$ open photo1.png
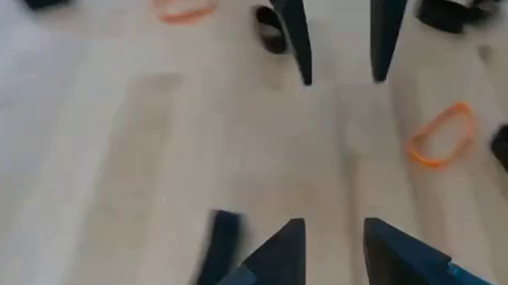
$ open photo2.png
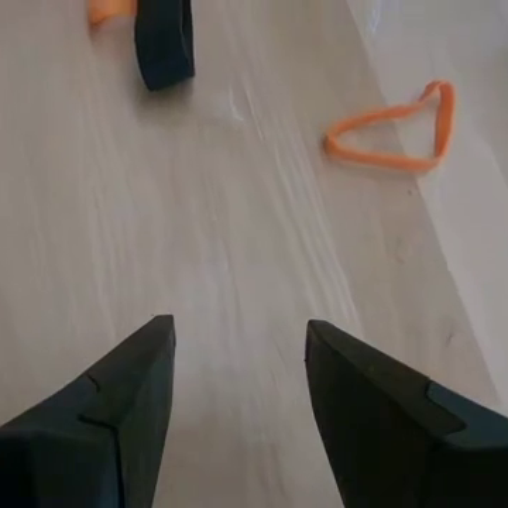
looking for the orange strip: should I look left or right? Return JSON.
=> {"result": "right"}
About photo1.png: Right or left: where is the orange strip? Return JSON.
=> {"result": "right"}
